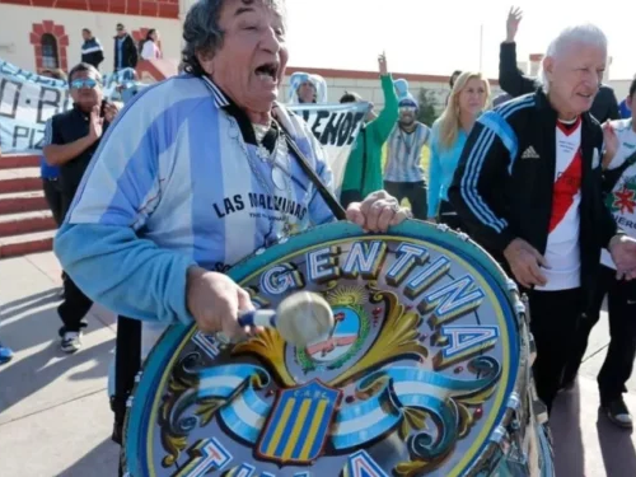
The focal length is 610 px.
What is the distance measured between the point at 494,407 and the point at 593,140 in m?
1.82

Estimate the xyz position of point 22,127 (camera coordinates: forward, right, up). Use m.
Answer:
(7.46, -3.55, 1.33)

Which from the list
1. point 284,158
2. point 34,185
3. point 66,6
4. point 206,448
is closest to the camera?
point 206,448

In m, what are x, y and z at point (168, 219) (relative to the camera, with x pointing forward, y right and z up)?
(1.44, -0.35, 0.04)

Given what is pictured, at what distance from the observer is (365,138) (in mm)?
5459

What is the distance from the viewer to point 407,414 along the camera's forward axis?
1196 millimetres

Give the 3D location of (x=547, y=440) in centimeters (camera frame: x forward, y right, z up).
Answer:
(172, 65, -57)

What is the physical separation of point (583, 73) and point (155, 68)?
35.6ft

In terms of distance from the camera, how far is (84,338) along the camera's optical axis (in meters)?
4.59

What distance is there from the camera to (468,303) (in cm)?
133

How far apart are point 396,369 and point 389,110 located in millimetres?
4291

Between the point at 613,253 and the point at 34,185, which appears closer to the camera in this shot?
the point at 613,253

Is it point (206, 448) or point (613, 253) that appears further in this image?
point (613, 253)

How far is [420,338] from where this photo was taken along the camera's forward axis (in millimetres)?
1336

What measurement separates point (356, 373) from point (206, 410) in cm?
33

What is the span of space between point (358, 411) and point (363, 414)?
0.05 ft

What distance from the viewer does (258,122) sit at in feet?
5.15

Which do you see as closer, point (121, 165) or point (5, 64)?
point (121, 165)

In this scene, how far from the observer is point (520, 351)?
1.19 m

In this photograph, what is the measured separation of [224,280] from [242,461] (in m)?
0.36

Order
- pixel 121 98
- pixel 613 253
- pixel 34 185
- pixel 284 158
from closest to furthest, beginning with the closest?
pixel 284 158 < pixel 613 253 < pixel 121 98 < pixel 34 185

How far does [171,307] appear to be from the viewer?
1.21 meters

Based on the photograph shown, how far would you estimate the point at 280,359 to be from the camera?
4.56 ft
